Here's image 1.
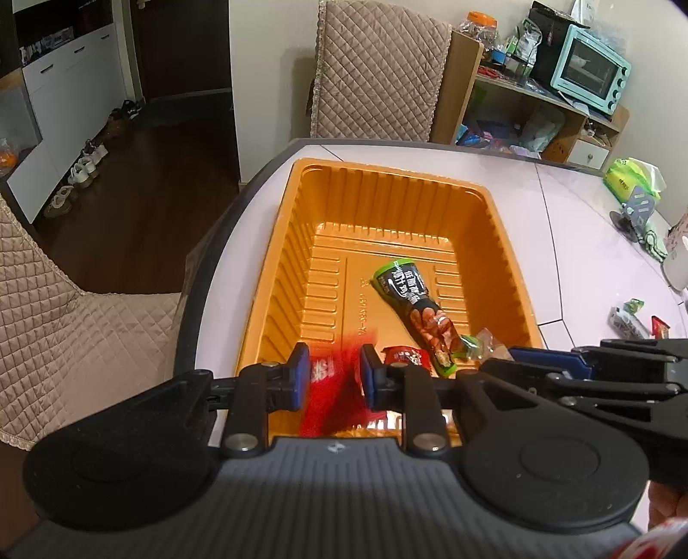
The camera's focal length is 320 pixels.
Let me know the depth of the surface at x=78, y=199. 56.7 inches.
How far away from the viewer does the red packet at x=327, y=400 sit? 5.7 inches.
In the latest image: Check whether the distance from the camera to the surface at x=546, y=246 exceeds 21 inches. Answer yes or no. No.
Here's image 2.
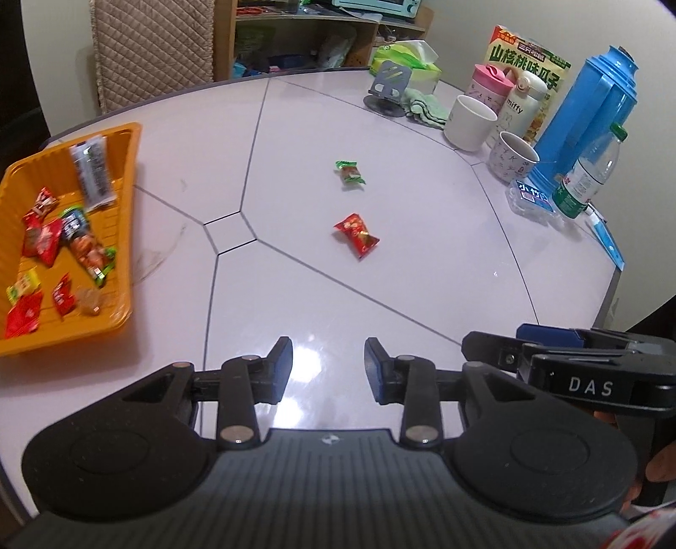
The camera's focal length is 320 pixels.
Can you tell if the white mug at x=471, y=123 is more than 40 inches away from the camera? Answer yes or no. No.
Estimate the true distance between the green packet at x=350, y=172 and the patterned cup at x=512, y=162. 11.7 inches.
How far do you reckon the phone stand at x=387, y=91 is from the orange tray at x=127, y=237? 19.5 inches.
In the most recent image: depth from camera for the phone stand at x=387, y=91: 20.0 inches.
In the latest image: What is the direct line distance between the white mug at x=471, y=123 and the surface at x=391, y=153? 6.7 inches.
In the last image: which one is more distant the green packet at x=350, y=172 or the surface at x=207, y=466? The green packet at x=350, y=172.
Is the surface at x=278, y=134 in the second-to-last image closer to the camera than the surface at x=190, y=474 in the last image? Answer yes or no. No.
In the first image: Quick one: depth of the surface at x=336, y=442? 2.4 inches.
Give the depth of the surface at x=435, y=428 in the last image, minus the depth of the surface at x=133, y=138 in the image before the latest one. -71.1 inches.
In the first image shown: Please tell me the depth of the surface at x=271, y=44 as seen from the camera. 38.1 inches.
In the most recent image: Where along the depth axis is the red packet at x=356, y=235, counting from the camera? 13.1 inches.
